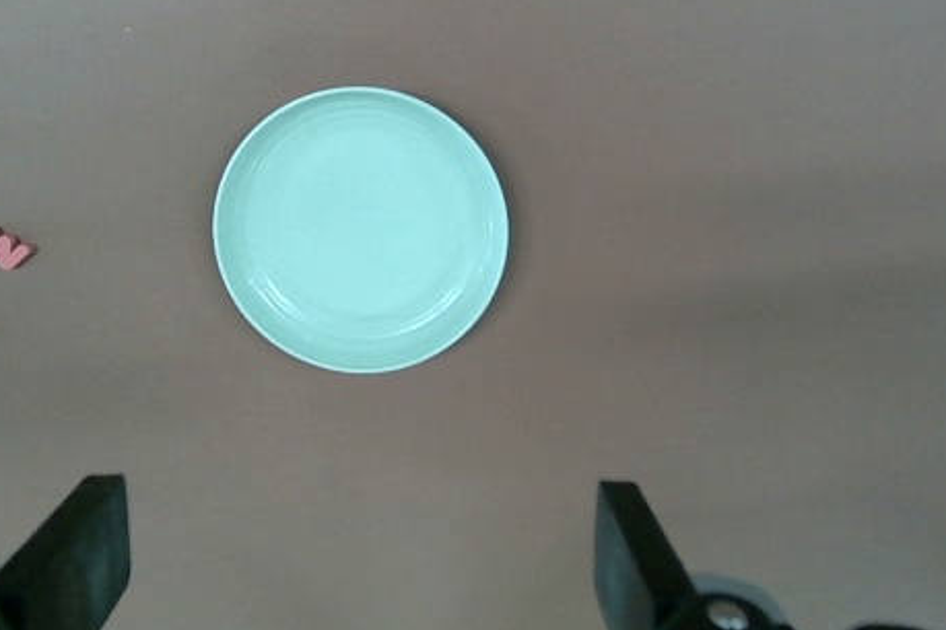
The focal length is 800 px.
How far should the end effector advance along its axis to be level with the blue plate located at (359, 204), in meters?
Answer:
0.395 meters.
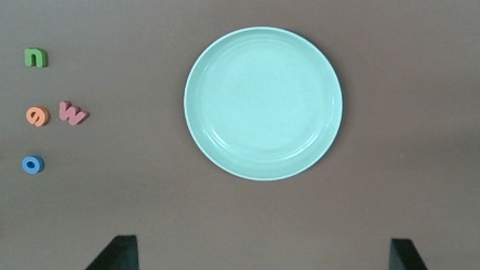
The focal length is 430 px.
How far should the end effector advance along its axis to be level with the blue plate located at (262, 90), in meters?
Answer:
0.395 meters.
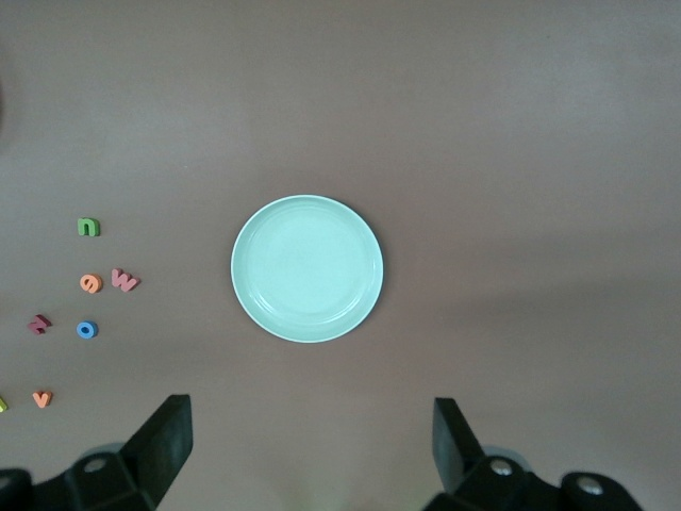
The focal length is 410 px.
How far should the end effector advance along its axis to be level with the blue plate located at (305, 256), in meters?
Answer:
0.396 meters.
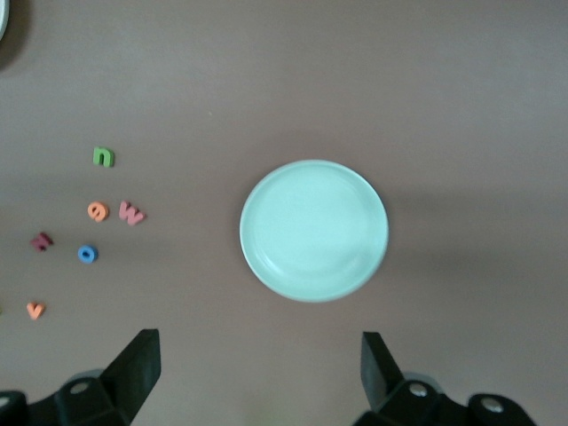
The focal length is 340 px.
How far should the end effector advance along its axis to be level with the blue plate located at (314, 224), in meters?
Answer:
0.320 meters.
